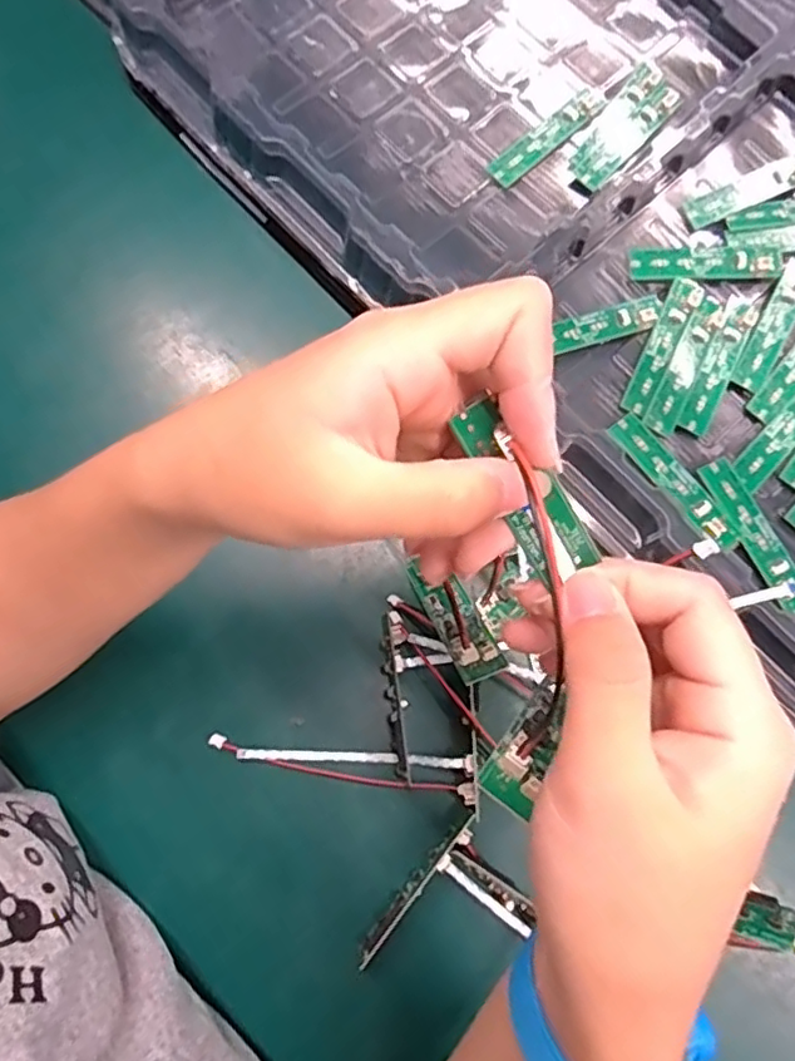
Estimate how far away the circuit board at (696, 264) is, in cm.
38.1
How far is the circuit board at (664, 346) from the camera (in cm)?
37.1
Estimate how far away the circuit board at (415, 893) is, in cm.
32.5
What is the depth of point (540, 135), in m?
0.397
